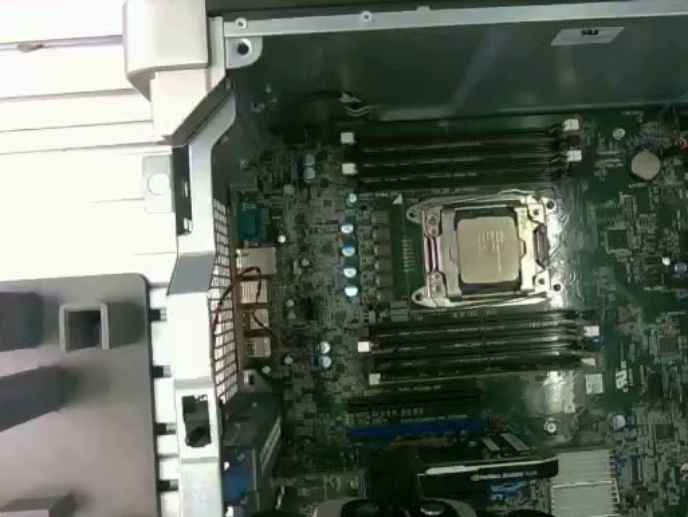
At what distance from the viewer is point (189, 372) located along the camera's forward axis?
0.205 metres

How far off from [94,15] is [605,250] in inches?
15.66

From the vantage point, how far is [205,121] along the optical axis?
0.742ft

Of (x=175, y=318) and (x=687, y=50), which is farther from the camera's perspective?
(x=687, y=50)

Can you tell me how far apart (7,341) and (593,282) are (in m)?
0.387

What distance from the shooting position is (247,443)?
0.813ft

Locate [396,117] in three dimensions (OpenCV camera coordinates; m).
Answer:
(0.035, -0.095, 0.360)

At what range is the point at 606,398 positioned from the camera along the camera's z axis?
1.154 ft

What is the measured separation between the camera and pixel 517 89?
1.048ft

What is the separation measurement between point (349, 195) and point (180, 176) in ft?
0.482

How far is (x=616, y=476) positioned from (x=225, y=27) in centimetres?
35.8

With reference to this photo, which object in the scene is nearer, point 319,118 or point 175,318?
point 175,318

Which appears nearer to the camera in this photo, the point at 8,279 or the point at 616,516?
the point at 616,516

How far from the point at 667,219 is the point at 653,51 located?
135 mm

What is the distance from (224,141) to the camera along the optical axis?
254 mm

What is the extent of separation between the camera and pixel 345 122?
14.12 inches

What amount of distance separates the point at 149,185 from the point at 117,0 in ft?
0.783

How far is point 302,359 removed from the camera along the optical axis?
13.91 inches

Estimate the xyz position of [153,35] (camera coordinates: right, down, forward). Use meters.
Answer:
(-0.076, -0.088, 0.213)

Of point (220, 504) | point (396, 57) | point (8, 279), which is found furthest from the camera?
point (8, 279)

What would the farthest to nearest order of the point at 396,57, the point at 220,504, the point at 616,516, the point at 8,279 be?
the point at 8,279 → the point at 616,516 → the point at 396,57 → the point at 220,504

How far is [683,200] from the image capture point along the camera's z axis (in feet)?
1.177

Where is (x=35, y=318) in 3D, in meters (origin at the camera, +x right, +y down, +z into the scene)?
(-0.212, 0.041, 0.366)
